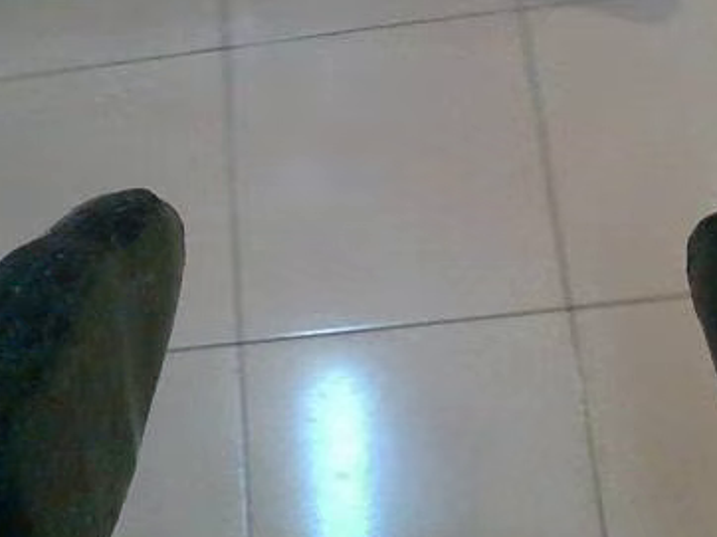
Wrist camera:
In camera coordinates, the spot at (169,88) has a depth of 31.1 inches.
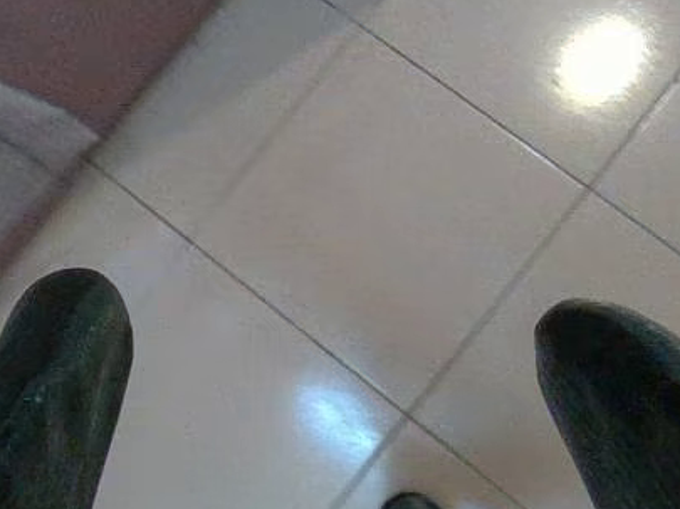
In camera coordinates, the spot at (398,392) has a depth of 26.9 inches.
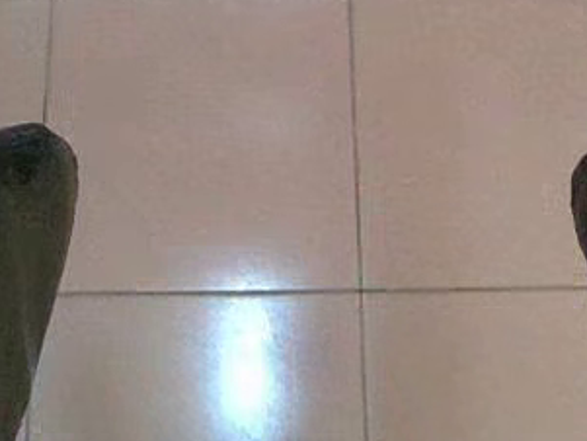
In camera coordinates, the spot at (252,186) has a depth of 28.2 inches.
